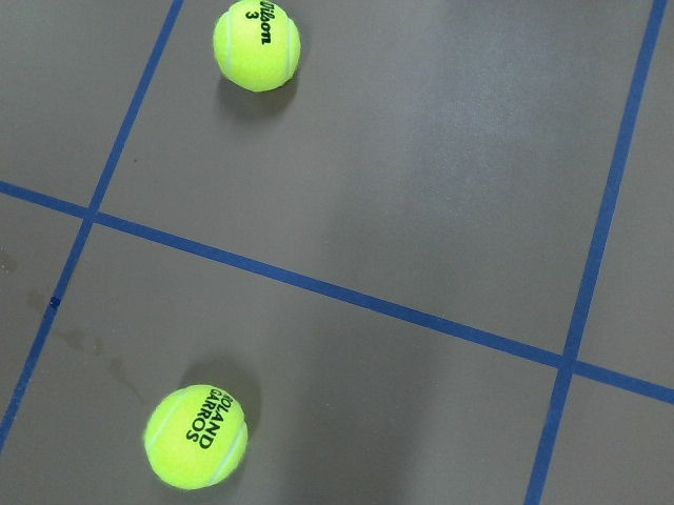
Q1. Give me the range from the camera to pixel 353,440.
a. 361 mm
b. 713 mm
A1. a.

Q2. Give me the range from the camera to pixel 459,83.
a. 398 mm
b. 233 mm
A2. a.

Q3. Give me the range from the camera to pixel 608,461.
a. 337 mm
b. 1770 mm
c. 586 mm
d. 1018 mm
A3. a.

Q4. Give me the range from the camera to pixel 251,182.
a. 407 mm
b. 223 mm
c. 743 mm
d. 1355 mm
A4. a.

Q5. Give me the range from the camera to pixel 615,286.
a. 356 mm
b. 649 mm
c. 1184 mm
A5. a.

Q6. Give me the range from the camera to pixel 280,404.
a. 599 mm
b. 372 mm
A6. b.

